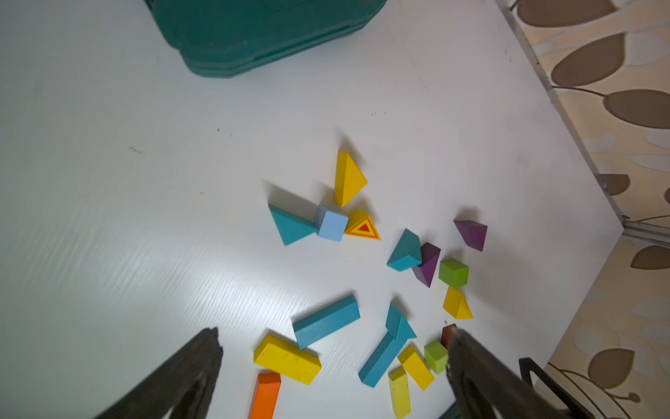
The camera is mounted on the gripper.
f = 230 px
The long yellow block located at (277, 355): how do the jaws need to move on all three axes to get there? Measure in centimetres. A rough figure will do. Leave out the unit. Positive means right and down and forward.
(-7, +20, +12)
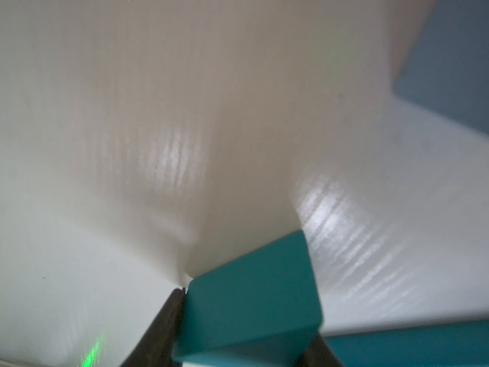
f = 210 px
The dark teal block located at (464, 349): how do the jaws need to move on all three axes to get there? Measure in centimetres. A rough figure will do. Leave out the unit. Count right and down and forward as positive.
(+9, +0, -2)
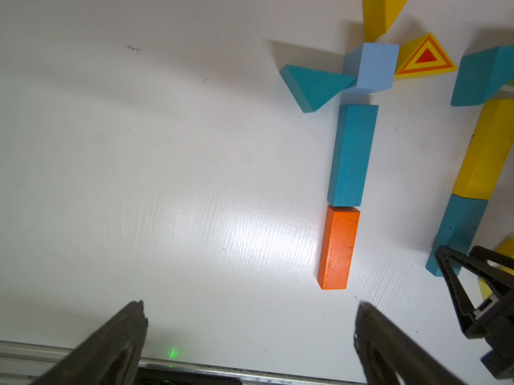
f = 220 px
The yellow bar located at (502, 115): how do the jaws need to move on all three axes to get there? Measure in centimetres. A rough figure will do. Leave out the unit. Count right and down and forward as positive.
(+24, -6, +15)
